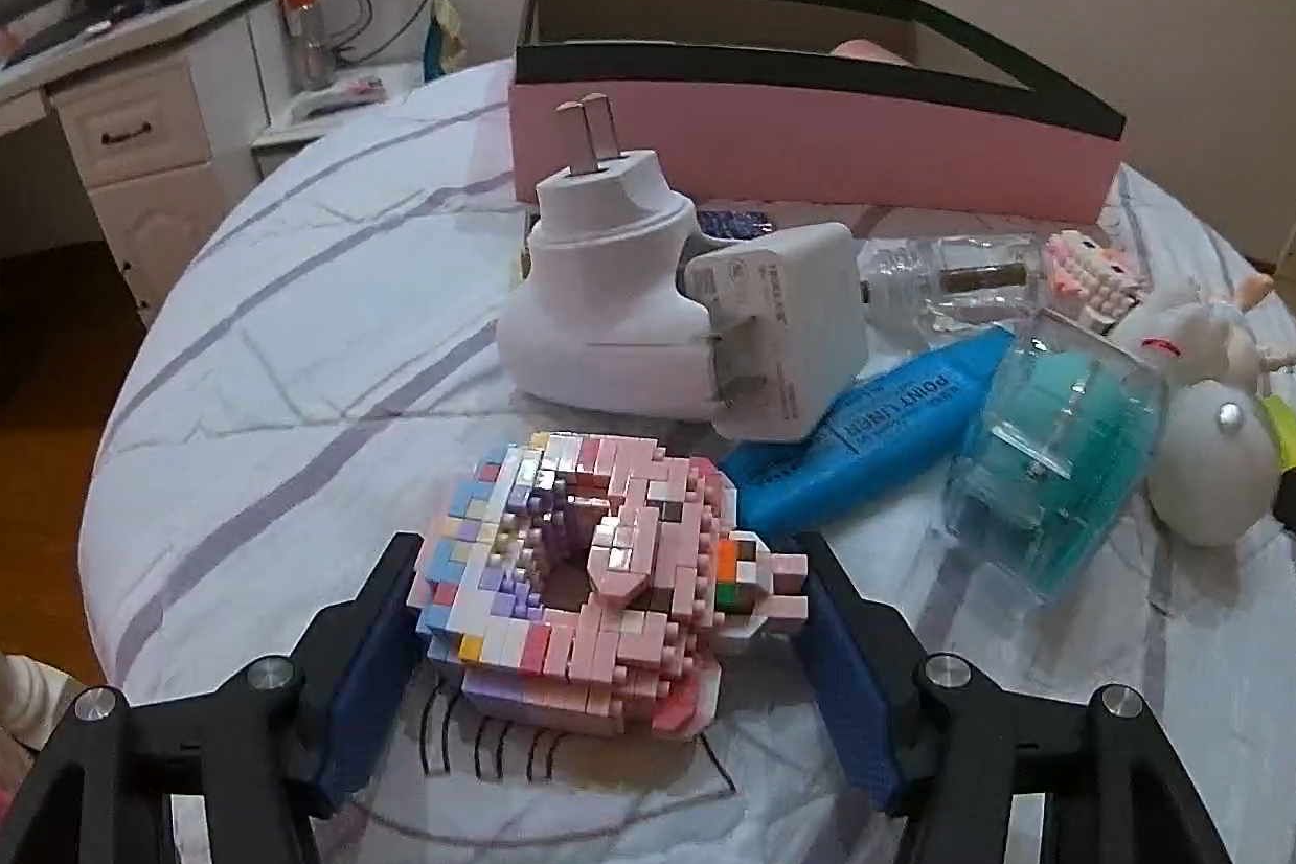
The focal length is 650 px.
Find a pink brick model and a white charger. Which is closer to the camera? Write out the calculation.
Pink brick model: at (593, 578), depth ~ 9.1 cm
White charger: at (778, 338), depth ~ 11.7 cm
Depths: 9.1 < 11.7
Closer to the camera: pink brick model
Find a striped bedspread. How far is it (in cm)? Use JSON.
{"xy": [281, 367], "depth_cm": 15.4}
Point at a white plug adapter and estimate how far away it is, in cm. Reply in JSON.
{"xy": [606, 307], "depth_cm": 12.7}
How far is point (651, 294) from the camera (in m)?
0.124
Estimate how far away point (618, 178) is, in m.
0.122
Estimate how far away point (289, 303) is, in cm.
17.4
